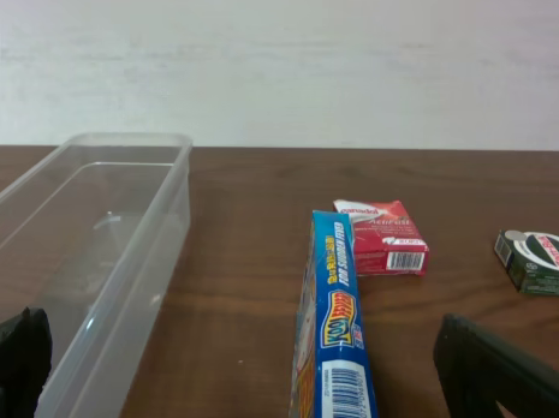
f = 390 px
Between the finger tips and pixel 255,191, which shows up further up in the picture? pixel 255,191
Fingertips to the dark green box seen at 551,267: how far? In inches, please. 13.5 inches
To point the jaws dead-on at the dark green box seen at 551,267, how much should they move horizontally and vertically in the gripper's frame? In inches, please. right by 10.0 inches; down by 4.4 inches
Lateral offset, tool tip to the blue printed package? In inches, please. right by 1.3 inches
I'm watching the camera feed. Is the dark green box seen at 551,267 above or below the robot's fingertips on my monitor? above
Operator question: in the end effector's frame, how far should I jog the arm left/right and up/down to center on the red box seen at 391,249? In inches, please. right by 5.1 inches; down by 4.3 inches
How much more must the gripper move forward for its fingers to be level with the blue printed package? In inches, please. 1.2 inches
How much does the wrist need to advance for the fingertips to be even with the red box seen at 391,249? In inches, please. 8.7 inches
